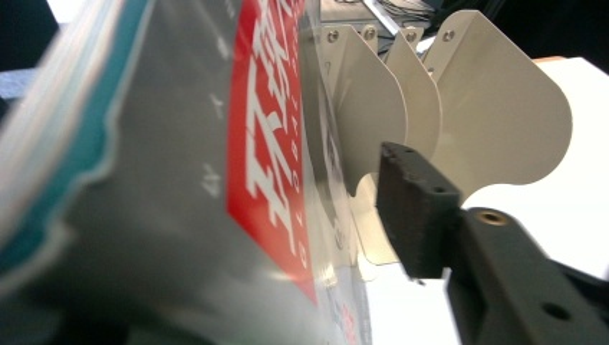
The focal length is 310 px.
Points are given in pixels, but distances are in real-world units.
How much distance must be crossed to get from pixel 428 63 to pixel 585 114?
13.90 inches

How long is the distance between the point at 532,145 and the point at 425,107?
7.5 centimetres

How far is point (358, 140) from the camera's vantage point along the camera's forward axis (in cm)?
26.7

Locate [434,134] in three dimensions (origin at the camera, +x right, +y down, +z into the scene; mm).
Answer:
(91, -27, 219)

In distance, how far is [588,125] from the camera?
447mm

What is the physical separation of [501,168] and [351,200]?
0.454 feet

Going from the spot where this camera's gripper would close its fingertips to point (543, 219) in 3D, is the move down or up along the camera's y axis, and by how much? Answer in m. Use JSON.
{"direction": "down", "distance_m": 0.049}

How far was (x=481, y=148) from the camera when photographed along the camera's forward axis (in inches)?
9.88

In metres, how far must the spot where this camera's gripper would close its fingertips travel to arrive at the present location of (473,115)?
0.202

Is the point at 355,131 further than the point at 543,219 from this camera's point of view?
No

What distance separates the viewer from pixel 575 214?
34.6 centimetres

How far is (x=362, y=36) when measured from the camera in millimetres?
250

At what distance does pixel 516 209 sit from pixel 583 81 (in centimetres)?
34.9

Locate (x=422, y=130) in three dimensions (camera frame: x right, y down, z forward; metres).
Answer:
(0.088, -0.032, 0.231)

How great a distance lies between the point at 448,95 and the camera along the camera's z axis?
0.287 metres

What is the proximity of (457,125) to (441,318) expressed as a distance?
0.553ft

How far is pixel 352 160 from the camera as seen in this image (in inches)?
11.22

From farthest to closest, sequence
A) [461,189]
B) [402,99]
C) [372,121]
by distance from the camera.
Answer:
[461,189] > [372,121] > [402,99]

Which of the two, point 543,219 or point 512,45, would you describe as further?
point 543,219

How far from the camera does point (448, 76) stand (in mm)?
283

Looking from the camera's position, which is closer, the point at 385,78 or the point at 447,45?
the point at 385,78

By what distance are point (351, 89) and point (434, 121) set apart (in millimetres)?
73

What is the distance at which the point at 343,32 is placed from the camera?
0.244 m

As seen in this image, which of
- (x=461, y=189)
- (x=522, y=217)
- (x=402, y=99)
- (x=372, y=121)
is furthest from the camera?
(x=522, y=217)

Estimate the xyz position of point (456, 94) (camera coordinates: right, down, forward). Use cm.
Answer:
(13.5, -7.0, 27.7)

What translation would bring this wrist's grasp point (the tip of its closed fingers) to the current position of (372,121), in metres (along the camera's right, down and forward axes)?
(0.043, -0.042, 0.132)
